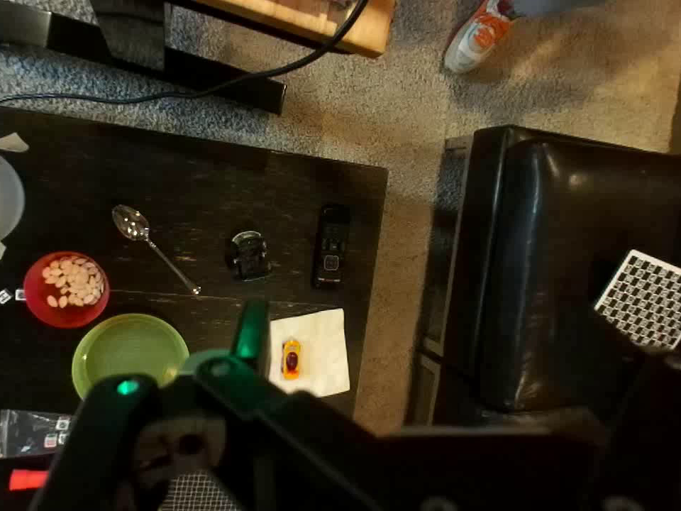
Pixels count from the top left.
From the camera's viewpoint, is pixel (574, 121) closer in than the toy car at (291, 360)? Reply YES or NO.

NO

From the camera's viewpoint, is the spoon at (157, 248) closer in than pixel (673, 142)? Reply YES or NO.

YES

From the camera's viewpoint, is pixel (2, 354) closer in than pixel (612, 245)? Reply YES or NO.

YES

